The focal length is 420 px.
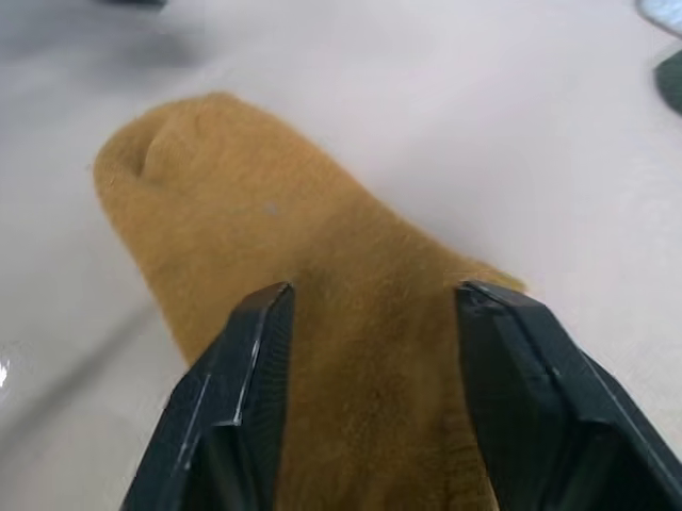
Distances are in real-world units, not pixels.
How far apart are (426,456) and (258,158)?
0.326 feet

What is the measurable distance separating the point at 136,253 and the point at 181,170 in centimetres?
3.1

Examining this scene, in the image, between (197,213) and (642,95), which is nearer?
(197,213)

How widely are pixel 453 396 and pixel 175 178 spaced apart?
0.335 ft

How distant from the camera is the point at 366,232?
120mm

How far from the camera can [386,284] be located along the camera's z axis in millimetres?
108

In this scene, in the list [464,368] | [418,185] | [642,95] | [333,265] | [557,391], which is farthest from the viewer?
[642,95]

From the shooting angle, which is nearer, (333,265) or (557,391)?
(557,391)

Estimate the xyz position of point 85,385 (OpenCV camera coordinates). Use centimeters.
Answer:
(-6.9, 3.6, 11.5)

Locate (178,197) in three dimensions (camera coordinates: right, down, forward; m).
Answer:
(-0.047, -0.017, 0.127)

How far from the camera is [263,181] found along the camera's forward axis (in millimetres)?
131

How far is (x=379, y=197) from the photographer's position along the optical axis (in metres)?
0.142

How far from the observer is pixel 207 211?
124 mm

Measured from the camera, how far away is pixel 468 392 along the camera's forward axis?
0.082 m

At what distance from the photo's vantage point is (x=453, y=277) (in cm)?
11.0

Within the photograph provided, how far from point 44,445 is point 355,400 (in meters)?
0.084

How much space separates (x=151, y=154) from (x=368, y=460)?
0.112 m

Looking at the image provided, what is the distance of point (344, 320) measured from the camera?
0.103 meters

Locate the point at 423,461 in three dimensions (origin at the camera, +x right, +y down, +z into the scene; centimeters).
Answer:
(1.8, 4.2, 8.4)

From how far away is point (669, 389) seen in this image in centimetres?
11.6

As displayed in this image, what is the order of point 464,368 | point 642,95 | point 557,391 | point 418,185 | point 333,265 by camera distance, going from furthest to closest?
point 642,95 > point 418,185 > point 333,265 > point 464,368 > point 557,391

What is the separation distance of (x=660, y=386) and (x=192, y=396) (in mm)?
126
